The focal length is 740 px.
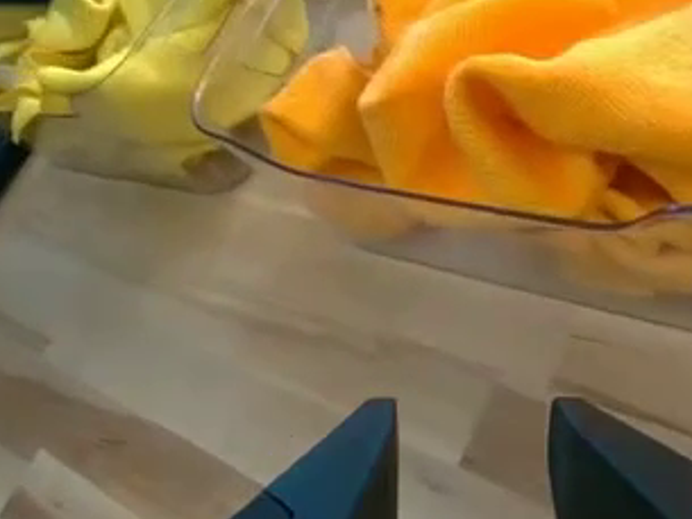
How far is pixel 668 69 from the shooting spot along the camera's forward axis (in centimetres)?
21.7

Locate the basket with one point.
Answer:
(581, 234)

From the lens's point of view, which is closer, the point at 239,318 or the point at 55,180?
the point at 239,318

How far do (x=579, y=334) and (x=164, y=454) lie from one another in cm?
22.1

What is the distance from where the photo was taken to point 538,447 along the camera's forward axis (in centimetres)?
28.2

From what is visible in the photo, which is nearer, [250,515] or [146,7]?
[250,515]

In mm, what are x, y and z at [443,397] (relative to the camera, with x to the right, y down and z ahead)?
(43, 61, 317)

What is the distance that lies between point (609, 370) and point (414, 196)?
0.105 metres

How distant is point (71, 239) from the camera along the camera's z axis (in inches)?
21.03

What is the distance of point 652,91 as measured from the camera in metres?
0.213

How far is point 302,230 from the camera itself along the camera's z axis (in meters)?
0.417

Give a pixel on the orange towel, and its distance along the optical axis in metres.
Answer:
(627, 53), 0.225 metres

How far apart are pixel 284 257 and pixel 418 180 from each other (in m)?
0.147

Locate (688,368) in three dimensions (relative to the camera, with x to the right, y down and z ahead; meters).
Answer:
(0.130, 0.041, 0.267)

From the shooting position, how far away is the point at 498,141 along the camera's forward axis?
9.72 inches

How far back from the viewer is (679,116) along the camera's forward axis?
0.680ft

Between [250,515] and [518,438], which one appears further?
[518,438]

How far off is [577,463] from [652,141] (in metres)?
0.152

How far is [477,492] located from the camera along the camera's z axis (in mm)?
287
